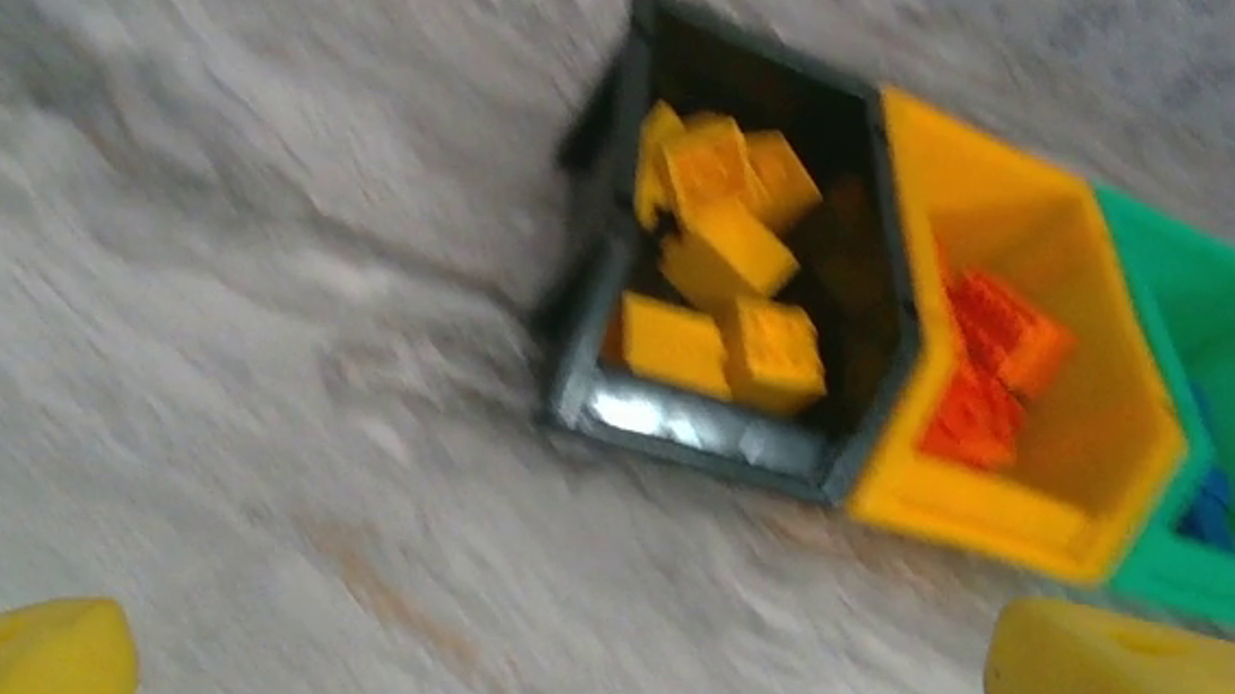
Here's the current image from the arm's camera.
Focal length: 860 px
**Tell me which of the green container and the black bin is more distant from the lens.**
The green container is the farther one.

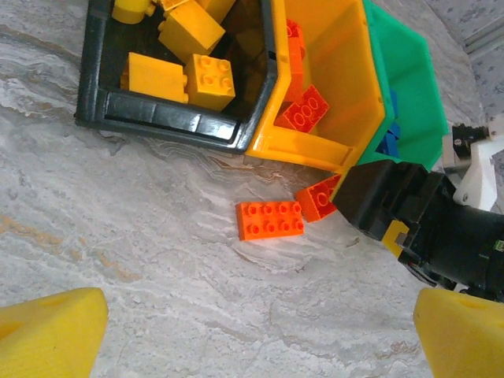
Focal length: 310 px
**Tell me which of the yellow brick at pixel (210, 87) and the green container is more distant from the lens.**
The green container is the farther one.

